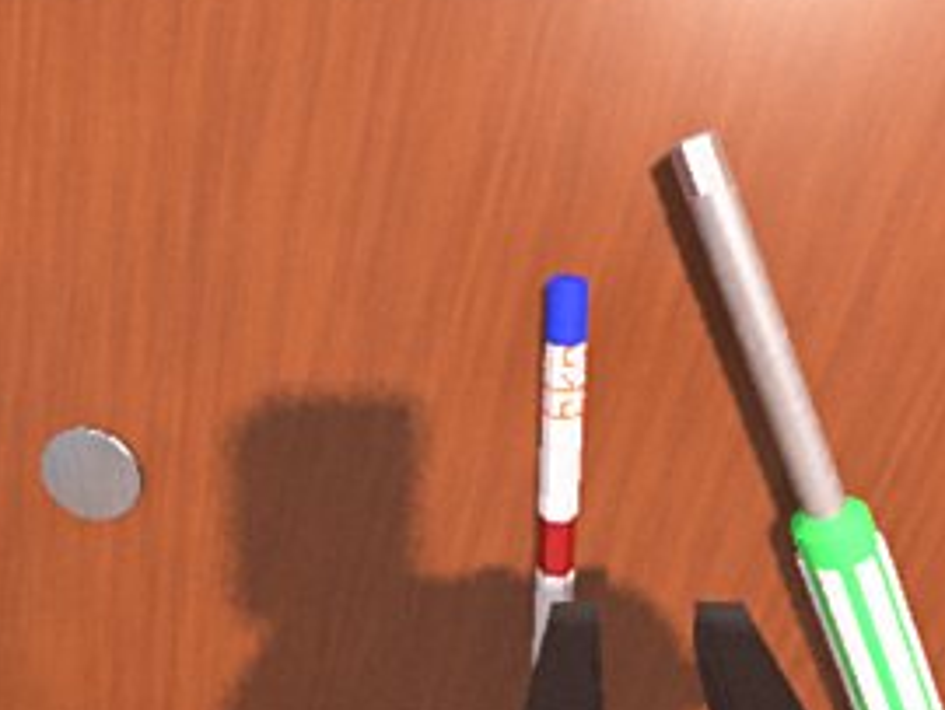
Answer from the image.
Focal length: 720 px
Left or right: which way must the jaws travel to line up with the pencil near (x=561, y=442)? left
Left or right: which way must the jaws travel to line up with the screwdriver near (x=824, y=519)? right
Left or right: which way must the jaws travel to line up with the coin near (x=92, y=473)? left
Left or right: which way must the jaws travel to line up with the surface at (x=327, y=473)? left
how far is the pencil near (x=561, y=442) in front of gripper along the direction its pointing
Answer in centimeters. 4.8
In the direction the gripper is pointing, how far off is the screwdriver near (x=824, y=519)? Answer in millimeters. 42
